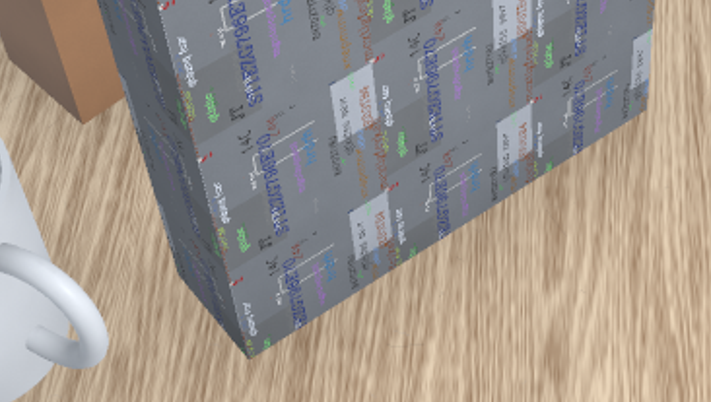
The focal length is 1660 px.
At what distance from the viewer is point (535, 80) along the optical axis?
60.8 centimetres

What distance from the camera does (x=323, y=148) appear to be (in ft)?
1.83

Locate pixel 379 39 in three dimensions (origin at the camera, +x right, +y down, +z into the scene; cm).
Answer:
(0.8, -5.2, 53.8)

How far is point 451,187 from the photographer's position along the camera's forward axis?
0.62 meters

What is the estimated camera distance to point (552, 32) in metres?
0.59

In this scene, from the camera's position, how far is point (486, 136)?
612 mm

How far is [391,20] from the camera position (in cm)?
53.6

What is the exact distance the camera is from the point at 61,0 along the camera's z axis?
2.106 feet

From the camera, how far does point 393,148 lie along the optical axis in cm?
58.1

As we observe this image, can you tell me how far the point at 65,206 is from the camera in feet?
2.19
